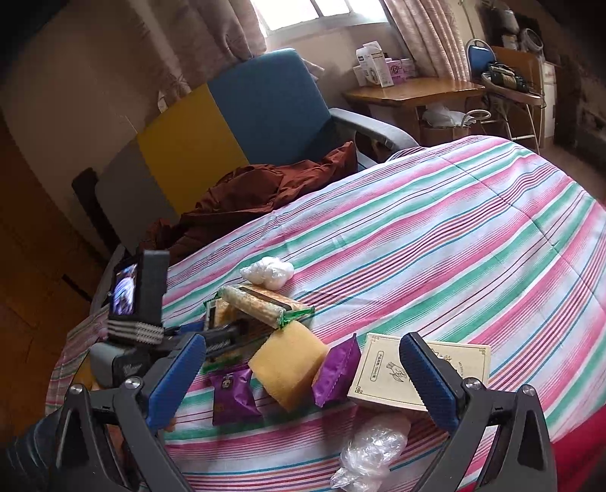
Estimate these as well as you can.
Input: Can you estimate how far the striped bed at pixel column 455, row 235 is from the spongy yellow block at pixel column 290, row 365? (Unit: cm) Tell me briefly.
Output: About 23.8 cm apart.
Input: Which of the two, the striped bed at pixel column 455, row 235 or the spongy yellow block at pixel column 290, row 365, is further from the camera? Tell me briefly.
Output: Probably the striped bed.
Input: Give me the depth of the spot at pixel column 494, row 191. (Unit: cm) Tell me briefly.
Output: 25.0 cm or so.
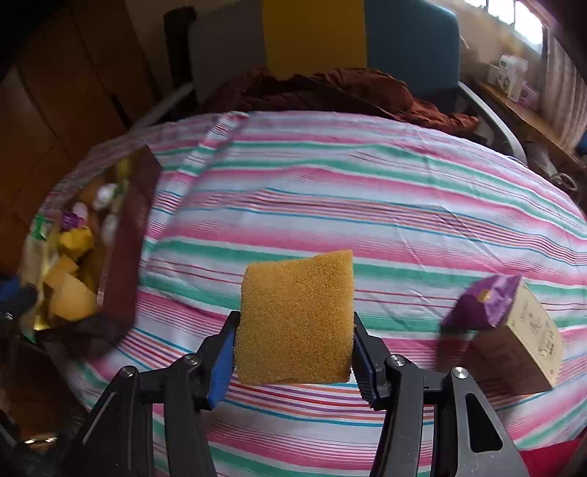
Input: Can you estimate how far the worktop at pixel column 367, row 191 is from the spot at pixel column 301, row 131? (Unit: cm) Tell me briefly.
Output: About 15.5 cm apart.
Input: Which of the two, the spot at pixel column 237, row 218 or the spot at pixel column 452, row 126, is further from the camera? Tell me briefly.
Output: Probably the spot at pixel column 452, row 126.
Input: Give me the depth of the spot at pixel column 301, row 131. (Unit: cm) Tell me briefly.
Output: 30.4 cm or so.
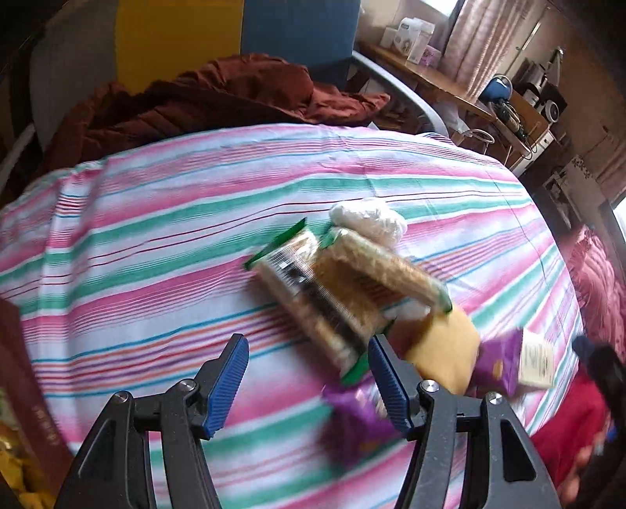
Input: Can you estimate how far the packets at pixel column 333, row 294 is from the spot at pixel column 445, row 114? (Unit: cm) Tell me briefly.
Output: About 98.8 cm apart.
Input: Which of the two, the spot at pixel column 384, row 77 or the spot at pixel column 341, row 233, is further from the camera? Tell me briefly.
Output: Probably the spot at pixel column 384, row 77.
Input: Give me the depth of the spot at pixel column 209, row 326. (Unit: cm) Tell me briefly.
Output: 14.9 cm or so.
